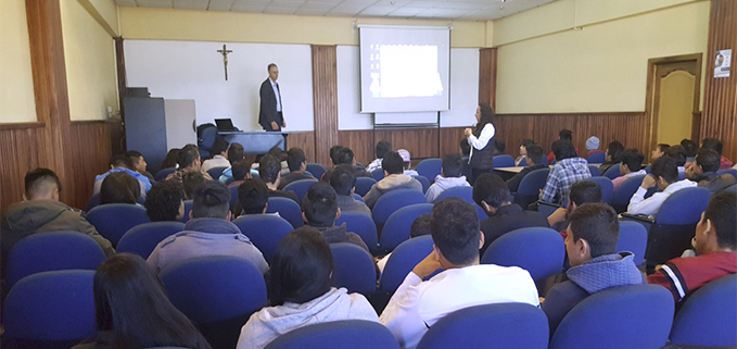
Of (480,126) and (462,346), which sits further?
(480,126)

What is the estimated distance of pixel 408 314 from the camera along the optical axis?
156cm

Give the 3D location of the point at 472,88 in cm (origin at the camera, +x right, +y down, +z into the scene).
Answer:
(257, -212, 1155)

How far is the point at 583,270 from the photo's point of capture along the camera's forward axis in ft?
5.53

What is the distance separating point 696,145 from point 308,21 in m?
7.49

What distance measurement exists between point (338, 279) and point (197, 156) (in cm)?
337

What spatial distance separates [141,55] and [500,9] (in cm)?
743

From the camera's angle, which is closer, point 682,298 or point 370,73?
point 682,298

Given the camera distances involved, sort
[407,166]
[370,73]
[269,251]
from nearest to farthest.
1. [269,251]
2. [407,166]
3. [370,73]

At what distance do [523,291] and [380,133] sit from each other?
947 centimetres

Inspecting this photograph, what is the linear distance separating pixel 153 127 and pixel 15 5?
3.12m

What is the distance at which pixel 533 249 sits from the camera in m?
2.33

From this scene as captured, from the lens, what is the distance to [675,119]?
24.8 feet

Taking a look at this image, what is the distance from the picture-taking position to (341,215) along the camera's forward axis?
3.03m

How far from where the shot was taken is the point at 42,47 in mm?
4367

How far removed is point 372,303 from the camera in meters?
2.32

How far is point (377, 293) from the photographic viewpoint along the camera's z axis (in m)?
2.29

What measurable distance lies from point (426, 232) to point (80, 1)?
19.0 ft

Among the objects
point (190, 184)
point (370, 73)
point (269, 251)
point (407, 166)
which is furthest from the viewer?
point (370, 73)

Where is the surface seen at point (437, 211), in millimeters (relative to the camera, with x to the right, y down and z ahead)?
(303, 161, 2037)

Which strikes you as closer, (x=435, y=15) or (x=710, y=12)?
(x=710, y=12)

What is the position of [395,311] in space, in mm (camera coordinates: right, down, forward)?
(94, 474, 1620)

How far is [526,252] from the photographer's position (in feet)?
7.57
